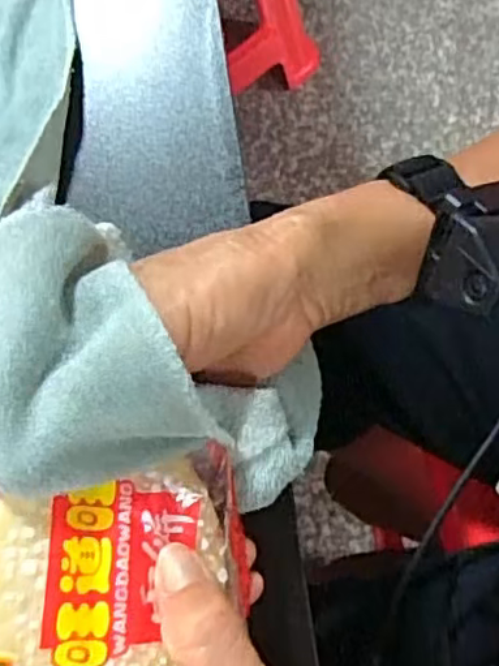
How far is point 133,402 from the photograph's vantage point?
9.32 inches

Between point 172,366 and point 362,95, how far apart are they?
39.89 inches

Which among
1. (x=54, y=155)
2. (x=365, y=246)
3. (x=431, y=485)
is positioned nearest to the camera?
(x=365, y=246)

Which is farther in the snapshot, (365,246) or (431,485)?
(431,485)

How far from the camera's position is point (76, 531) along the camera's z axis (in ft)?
0.78

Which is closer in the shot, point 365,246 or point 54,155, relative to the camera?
point 365,246

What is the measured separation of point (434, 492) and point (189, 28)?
464 mm

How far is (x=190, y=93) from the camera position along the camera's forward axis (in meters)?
0.35

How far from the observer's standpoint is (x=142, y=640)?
23.6 centimetres

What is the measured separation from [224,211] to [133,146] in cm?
5.6

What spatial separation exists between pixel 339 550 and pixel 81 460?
823 mm

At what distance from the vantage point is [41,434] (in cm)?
22.7

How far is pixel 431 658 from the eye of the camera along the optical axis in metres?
0.46

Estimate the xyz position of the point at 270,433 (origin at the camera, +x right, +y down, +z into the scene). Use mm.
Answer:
(8, 34, 271)

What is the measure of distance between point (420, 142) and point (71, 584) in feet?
3.34

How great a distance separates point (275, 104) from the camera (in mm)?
1170

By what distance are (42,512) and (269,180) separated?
3.157 feet

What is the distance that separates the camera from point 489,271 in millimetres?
251

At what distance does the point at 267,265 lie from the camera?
0.860ft

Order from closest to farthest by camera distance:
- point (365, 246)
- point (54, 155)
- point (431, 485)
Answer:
point (365, 246) → point (54, 155) → point (431, 485)

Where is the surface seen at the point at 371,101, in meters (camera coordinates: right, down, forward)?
(0.195, -0.368, 1.150)

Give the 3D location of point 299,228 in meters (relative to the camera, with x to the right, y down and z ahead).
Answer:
(0.019, -0.039, 0.274)

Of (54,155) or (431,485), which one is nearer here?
(54,155)
